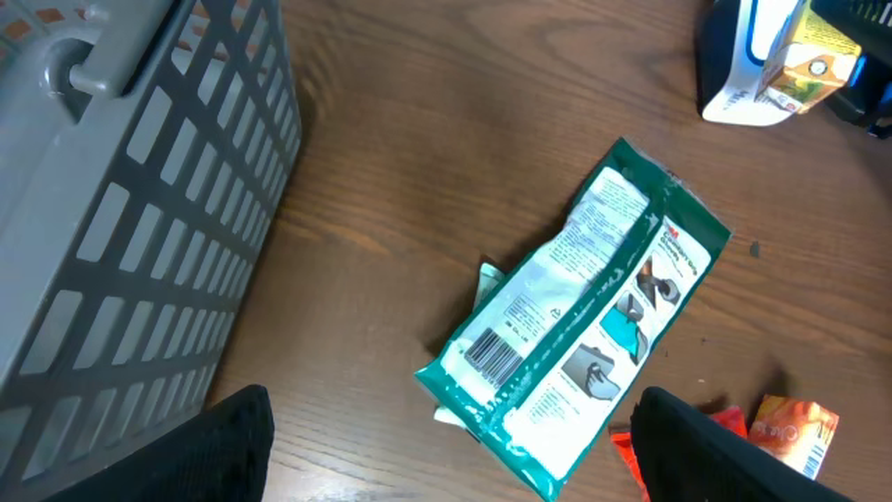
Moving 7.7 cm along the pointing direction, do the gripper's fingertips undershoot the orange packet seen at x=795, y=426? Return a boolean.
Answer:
true
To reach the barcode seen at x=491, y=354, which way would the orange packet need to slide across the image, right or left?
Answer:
left
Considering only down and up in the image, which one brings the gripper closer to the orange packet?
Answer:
down
